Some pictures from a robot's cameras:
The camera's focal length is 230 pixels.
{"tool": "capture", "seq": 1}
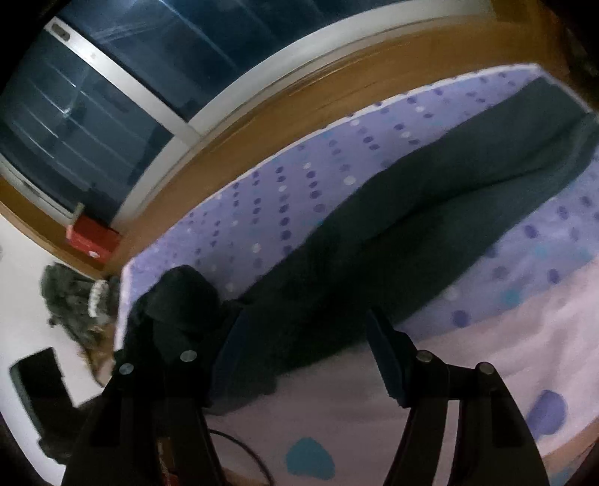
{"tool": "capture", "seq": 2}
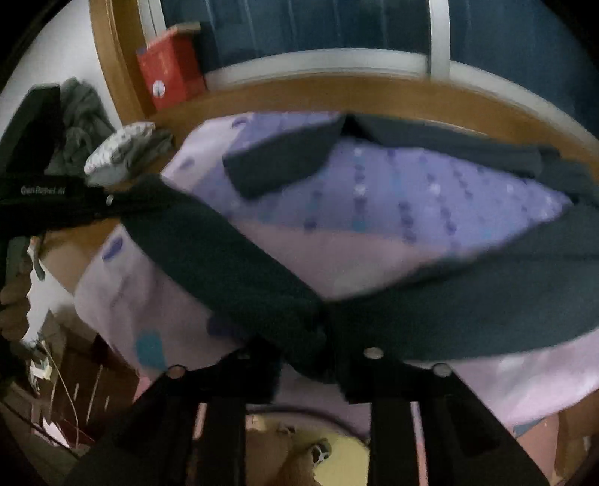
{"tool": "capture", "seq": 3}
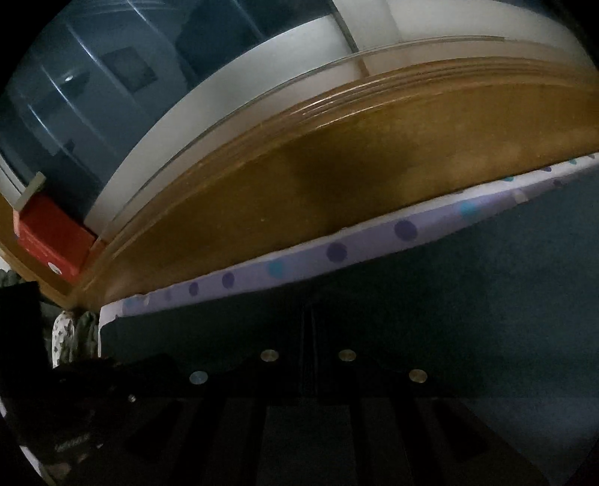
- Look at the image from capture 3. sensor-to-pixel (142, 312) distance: 19.8 centimeters
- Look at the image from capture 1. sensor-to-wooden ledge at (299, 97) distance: 26.1 centimeters
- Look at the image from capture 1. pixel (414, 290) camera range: 13.3 centimeters
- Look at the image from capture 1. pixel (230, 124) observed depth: 29.2 centimeters
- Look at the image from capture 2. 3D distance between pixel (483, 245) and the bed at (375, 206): 11.2 centimeters
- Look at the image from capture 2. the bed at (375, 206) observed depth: 20.6 centimeters
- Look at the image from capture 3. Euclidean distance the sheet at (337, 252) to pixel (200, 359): 13.0 centimeters
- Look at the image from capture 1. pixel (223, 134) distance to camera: 29.9 centimeters
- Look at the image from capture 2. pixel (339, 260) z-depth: 17.3 centimeters
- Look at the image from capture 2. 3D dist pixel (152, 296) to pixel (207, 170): 20.4 centimeters
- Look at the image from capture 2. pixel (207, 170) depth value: 30.1 centimeters
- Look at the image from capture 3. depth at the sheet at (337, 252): 13.5 centimeters
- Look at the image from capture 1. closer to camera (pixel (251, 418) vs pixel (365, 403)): pixel (365, 403)
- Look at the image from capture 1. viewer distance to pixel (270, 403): 15.1 centimeters
